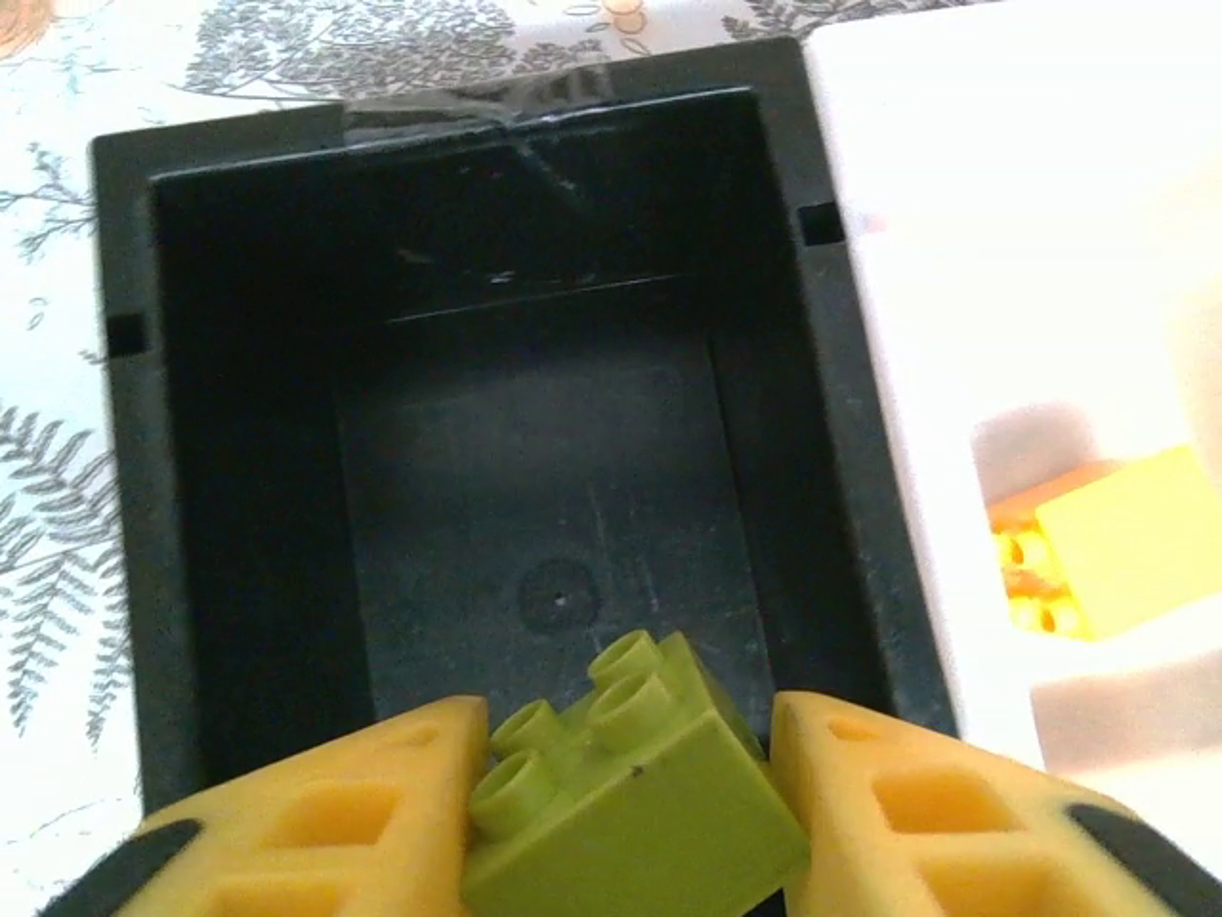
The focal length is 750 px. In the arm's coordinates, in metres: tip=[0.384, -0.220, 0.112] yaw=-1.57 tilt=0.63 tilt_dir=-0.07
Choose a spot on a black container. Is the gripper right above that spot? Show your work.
Black container: pixel (231, 478)
Spot straight below the gripper: (631, 731)
Gap right in the image ≈ -0.067 m
Gap up in the image ≈ 0.037 m
Image right, in the arm's axes = (cos(yaw), sin(yaw)) = (cos(-1.57), sin(-1.57)) = (0.001, -1.000)
Image up, in the arm's axes = (-sin(yaw), cos(yaw)) = (1.000, 0.001)
Move = gap right * image right + gap up * image up = -0.067 * (0.001, -1.000) + 0.037 * (1.000, 0.001) = (0.037, 0.067) m
New position = tip + move = (0.384, -0.220) + (0.037, 0.067) = (0.421, -0.153) m
Length of the move = sqrt(0.037^2 + 0.067^2) = 0.077 m
Lined up (within 0.02 m)? 0.077 >= 0.02, so no
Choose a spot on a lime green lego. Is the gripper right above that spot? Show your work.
Lime green lego: pixel (638, 810)
Spot straight below the gripper: (631, 731)
Gap right in the image ≈ -0.001 m
Gap up in the image ≈ -0.003 m
Image right, in the arm's axes = (cos(yaw), sin(yaw)) = (cos(-1.57), sin(-1.57)) = (0.001, -1.000)
Image up, in the arm's axes = (-sin(yaw), cos(yaw)) = (1.000, 0.001)
Move = gap right * image right + gap up * image up = -0.001 * (0.001, -1.000) + (-0.003) * (1.000, 0.001) = (-0.003, 0.001) m
New position = tip + move = (0.384, -0.220) + (-0.003, 0.001) = (0.381, -0.219) m
Length of the move = sqrt((-0.003)^2 + 0.001^2) = 0.003 m
Lined up (within 0.02 m)? 0.003 < 0.02, so yes
